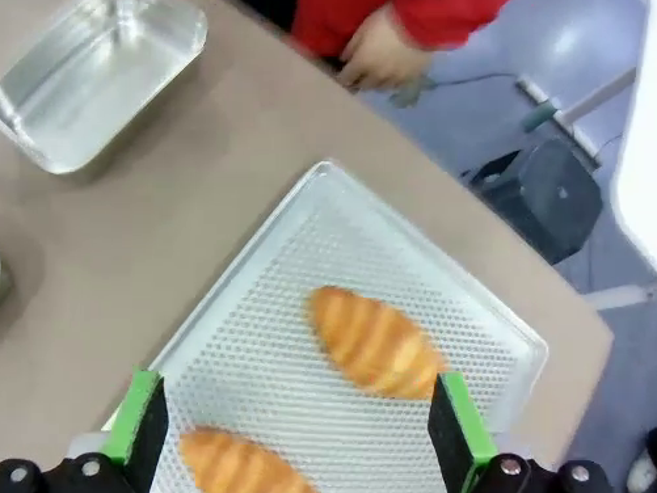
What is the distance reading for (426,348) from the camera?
1.260 ft

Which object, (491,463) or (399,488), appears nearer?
(491,463)

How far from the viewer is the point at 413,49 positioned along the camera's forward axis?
1.652 ft

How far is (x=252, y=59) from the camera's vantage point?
444 millimetres

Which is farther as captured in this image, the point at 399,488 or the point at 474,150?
the point at 474,150

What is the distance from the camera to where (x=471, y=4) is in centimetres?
42.1

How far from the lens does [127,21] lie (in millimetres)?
406

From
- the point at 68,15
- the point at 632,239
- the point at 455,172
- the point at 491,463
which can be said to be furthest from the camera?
the point at 455,172

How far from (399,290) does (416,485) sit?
185 mm

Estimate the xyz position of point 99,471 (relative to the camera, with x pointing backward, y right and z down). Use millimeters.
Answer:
(-84, -48, 48)

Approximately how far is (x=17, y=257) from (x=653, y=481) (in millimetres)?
2315

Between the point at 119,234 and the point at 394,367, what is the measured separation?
0.253 m

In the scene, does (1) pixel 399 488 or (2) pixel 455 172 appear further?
(2) pixel 455 172

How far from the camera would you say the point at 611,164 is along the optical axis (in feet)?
5.921

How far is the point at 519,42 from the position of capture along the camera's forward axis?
6.043ft

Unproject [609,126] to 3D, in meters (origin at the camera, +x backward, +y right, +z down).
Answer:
(-1.870, 1.293, -0.543)

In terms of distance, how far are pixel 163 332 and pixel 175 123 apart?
18.7 centimetres

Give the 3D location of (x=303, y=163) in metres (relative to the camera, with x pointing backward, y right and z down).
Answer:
(-0.435, -0.023, -0.077)

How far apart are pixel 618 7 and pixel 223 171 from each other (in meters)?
2.938

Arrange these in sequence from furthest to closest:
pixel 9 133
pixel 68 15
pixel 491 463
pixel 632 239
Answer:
pixel 632 239, pixel 68 15, pixel 9 133, pixel 491 463

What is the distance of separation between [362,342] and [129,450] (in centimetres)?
28.8

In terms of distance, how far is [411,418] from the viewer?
1.348 ft

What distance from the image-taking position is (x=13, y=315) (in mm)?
335
